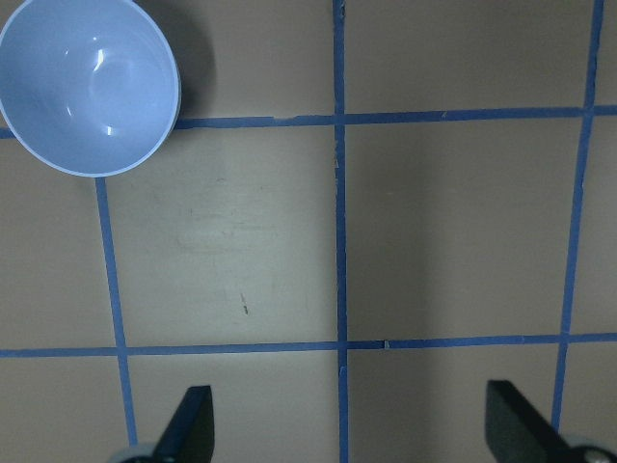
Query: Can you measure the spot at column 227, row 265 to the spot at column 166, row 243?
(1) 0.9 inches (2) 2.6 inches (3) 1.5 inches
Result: 2
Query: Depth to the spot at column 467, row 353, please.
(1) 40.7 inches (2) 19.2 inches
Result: 2
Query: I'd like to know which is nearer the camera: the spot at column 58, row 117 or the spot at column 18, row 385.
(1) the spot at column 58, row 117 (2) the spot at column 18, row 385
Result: 1
